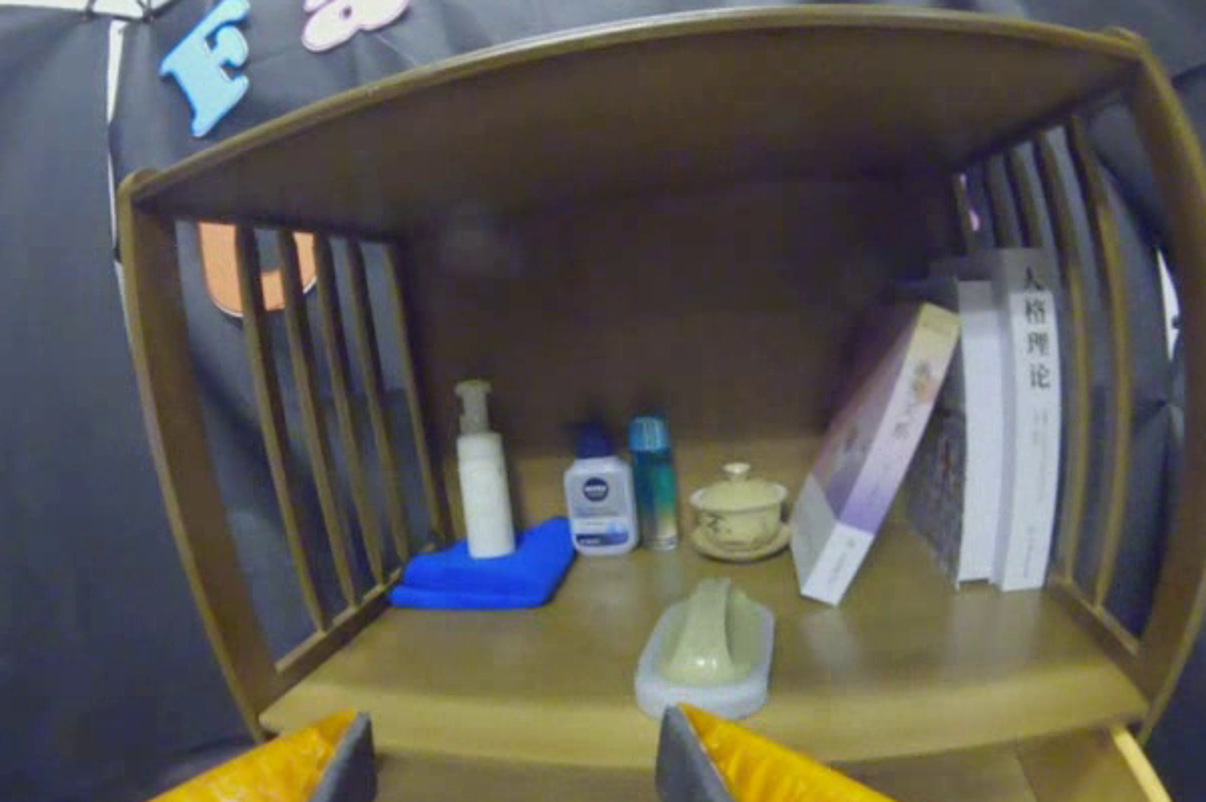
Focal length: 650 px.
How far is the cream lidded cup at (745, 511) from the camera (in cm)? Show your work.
Physical size ≈ 8.6 cm
Opposite edges: (687, 515), (788, 509)
Apparent size = √((788 - 687)² + (515 - 509)²) = 101 px
Depth = focal length × physical size / apparent size = 650 × 8.6 / 101 = 55.3 cm
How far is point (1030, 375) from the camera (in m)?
0.322
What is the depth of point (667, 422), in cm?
58.7
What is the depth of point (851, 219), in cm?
48.4
